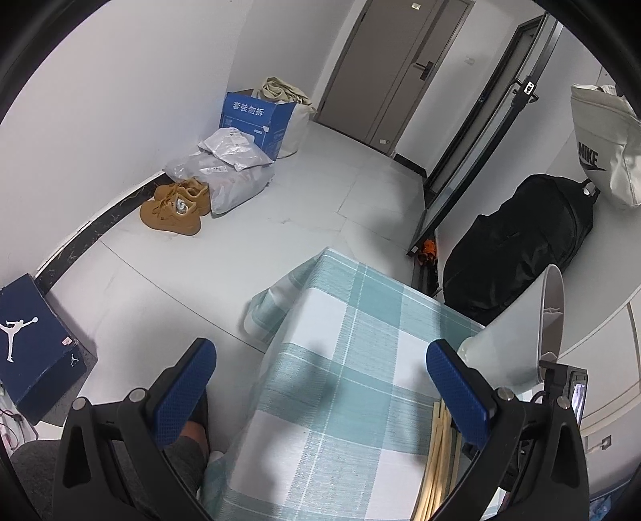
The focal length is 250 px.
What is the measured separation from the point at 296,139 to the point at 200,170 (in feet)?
2.324

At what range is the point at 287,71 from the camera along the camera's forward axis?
1.240 meters

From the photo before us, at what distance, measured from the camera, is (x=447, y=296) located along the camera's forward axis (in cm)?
60.0

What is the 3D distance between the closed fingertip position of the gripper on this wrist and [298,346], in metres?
0.103

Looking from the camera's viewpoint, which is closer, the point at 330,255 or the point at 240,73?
the point at 330,255

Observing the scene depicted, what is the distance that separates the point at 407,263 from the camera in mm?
1136

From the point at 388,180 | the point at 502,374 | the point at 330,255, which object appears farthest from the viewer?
the point at 388,180

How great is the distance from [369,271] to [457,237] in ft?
2.958

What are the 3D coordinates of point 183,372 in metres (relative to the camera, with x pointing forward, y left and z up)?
(0.075, 0.050, -0.036)

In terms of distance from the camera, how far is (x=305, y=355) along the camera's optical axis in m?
0.222

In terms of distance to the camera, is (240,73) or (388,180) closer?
(240,73)

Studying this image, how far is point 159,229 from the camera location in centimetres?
73.7

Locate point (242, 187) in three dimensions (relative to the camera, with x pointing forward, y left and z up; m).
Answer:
(0.905, 0.308, 0.341)

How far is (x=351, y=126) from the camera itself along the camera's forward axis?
6.843ft

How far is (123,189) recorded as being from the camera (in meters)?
0.655

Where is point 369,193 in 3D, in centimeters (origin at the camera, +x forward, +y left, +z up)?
(146.0, -30.7, 49.4)

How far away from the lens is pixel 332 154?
168.7 centimetres

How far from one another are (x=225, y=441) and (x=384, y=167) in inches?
83.00

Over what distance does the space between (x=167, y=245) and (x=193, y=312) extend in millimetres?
277

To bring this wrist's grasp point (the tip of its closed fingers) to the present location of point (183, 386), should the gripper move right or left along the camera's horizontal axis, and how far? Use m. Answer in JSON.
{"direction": "left", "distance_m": 0.049}

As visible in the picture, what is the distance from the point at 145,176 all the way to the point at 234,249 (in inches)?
19.56

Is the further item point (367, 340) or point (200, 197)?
point (200, 197)

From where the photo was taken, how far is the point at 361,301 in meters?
0.293

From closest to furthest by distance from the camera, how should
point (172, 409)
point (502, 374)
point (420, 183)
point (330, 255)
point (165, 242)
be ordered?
point (172, 409), point (502, 374), point (330, 255), point (165, 242), point (420, 183)

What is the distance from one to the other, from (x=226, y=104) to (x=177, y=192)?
1.808 feet

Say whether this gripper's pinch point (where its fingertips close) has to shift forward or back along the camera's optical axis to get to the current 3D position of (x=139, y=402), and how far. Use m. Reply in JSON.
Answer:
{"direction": "back", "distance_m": 0.076}

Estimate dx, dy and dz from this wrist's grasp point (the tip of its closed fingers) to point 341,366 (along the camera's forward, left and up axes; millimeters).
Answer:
(98, -21, -55)
